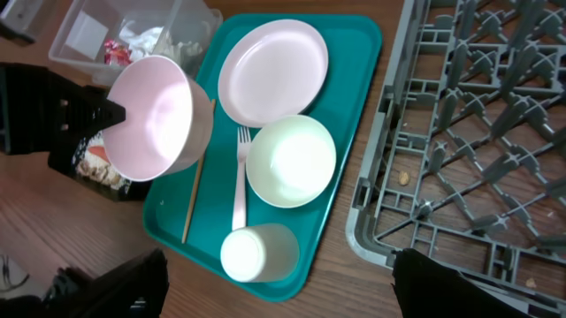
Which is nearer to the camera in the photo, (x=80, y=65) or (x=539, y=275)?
(x=539, y=275)

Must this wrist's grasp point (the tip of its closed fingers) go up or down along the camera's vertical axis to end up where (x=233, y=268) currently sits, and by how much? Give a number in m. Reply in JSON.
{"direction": "down", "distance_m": 0.086}

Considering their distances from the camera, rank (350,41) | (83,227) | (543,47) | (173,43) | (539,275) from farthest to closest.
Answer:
(83,227)
(173,43)
(350,41)
(543,47)
(539,275)

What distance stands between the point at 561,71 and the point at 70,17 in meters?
0.813

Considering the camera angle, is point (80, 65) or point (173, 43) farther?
point (80, 65)

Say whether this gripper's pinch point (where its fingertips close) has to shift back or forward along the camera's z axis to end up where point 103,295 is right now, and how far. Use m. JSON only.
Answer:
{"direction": "back", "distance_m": 0.032}

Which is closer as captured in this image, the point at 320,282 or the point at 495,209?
the point at 495,209

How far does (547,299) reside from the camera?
0.249 m

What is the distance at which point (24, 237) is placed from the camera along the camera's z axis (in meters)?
0.623

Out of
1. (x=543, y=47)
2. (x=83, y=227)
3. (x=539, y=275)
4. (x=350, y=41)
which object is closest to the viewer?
(x=539, y=275)

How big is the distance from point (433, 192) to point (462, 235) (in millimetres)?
54

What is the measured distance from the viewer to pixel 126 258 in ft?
1.611

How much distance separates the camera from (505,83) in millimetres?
304

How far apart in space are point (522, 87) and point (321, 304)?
33.4cm

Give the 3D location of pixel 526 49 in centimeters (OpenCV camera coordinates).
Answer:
(21.8, -9.6, 25.1)

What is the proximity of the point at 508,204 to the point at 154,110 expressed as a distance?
38.9 centimetres

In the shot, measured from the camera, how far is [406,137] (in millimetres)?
341

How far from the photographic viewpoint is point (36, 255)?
590 millimetres

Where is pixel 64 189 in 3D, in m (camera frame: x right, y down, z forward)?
(-0.466, 0.068, 0.612)

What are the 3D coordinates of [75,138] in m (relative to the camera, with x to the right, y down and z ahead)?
(-0.180, -0.017, 0.250)

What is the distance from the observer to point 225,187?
44.3cm

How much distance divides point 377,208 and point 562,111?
0.213m

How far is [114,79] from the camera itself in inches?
23.31

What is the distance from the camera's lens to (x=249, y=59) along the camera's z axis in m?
0.487

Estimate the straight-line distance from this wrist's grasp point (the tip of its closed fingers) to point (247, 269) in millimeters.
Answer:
230

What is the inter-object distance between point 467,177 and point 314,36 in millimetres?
283

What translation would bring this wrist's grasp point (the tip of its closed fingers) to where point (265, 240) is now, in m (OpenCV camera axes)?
(-0.016, 0.057, 0.221)
